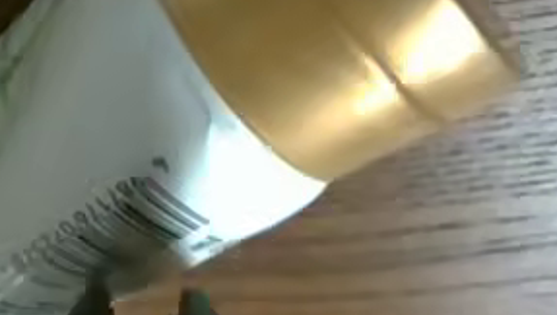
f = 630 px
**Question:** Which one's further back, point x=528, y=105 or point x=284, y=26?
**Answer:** Point x=528, y=105 lies farther out.

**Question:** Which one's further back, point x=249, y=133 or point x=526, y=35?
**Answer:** Point x=526, y=35 lies farther out.

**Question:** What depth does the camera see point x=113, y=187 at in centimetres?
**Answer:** I'd say 9.8 cm.

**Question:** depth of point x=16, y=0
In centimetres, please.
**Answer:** That's 11.7 cm.

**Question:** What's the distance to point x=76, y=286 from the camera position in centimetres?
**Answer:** The camera is 10.7 cm from point x=76, y=286.

